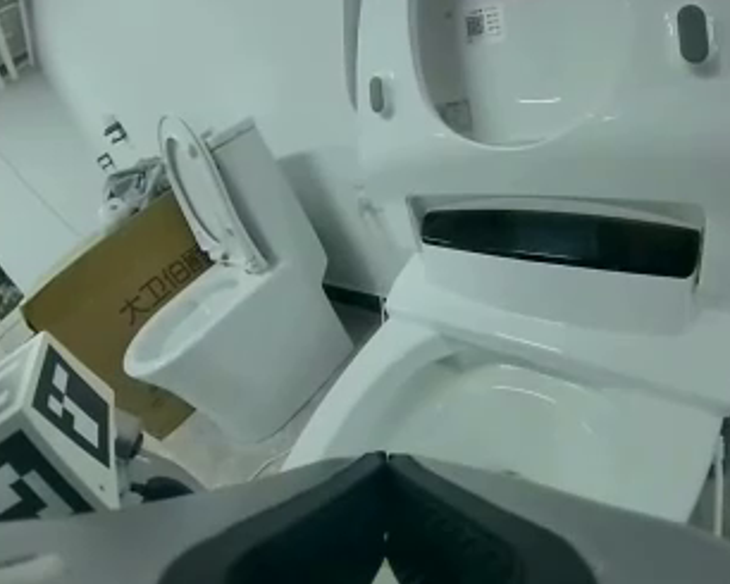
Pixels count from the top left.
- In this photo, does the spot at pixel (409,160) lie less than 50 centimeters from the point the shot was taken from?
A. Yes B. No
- A.
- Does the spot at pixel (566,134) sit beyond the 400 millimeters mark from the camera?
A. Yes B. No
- B.
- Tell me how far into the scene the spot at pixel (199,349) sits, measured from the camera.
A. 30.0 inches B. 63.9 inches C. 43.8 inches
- A.
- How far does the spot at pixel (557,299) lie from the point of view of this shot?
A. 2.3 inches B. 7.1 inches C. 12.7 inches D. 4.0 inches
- C.
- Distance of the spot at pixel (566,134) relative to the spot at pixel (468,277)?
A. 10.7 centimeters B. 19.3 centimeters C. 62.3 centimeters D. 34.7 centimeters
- B.
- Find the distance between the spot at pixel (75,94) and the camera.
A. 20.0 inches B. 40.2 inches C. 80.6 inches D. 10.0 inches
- C.
